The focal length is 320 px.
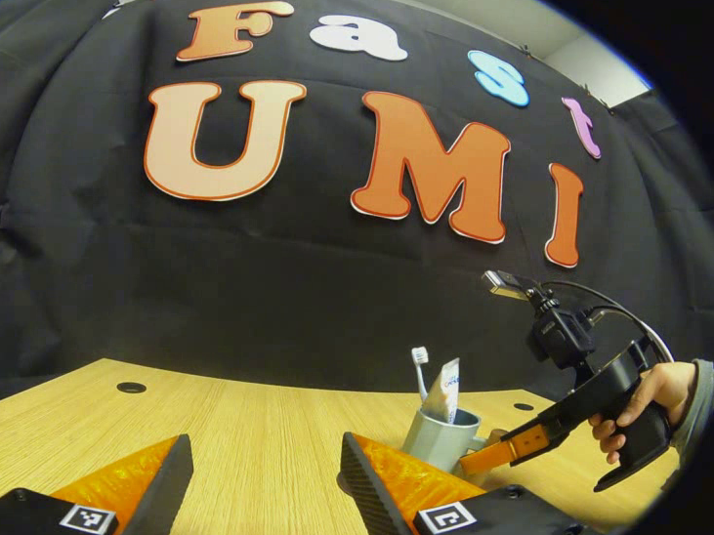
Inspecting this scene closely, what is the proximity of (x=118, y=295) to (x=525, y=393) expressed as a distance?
1.097 metres

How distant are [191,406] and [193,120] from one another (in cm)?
63.5

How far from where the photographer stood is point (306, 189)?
577mm

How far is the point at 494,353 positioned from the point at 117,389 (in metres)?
0.861

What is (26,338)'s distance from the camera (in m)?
0.358

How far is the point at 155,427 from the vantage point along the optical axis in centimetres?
31.4

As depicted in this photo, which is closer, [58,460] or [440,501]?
[440,501]

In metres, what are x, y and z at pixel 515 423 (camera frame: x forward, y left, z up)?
(0.560, -0.387, -0.359)

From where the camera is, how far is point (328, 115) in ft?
1.924

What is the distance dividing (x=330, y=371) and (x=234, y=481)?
0.394m

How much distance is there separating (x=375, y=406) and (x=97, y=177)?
2.666 feet

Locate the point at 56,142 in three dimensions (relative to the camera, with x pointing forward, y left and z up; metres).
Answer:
(0.388, 0.595, 0.356)

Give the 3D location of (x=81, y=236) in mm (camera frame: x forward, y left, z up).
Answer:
(451, 541, 97)

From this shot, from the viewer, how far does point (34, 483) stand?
0.098m

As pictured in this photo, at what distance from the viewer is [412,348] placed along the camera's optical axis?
0.680 meters

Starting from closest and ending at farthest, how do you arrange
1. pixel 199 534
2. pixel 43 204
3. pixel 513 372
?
pixel 199 534 < pixel 43 204 < pixel 513 372

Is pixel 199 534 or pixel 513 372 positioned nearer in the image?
pixel 199 534

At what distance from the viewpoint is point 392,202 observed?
0.617m

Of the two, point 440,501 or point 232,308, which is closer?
point 440,501

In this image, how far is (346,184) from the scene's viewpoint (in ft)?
1.954

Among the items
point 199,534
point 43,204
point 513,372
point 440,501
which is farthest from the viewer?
point 513,372

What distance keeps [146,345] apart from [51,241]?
335mm

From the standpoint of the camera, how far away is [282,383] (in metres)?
0.613
